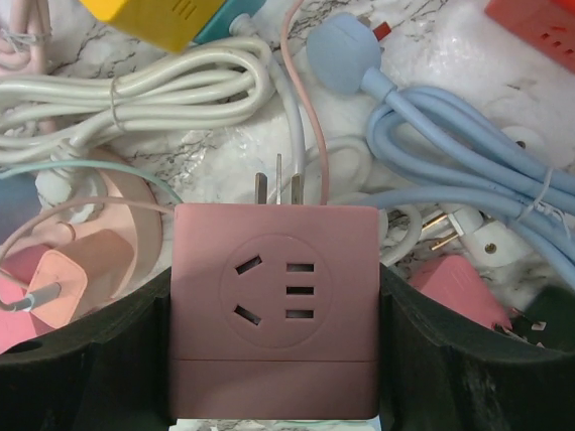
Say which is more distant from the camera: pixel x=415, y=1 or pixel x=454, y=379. Comparing pixel x=454, y=379 and pixel x=415, y=1, the more distant object is pixel x=415, y=1.
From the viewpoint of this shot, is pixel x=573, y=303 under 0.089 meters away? no
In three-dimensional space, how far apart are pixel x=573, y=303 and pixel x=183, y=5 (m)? Going straight from pixel x=573, y=303 to pixel x=183, y=5 covers 0.225 meters.
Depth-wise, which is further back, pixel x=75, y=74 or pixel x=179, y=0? Of pixel x=75, y=74 and pixel x=179, y=0, the camera is farther from pixel x=75, y=74.
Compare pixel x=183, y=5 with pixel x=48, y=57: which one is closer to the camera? In this photo, of pixel x=183, y=5 and pixel x=48, y=57, the one closer to the camera is pixel x=183, y=5.
